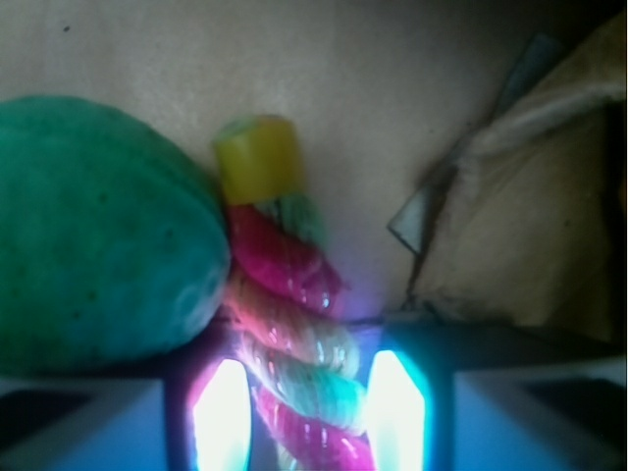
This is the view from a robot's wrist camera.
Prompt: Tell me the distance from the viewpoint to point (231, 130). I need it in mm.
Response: 52mm.

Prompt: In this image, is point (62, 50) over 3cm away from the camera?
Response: Yep.

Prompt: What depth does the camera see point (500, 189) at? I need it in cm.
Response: 5.7cm.

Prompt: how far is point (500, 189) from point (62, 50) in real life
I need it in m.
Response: 0.078m.

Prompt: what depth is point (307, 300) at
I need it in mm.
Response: 59mm.

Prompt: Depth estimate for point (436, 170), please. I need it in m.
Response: 0.057m.

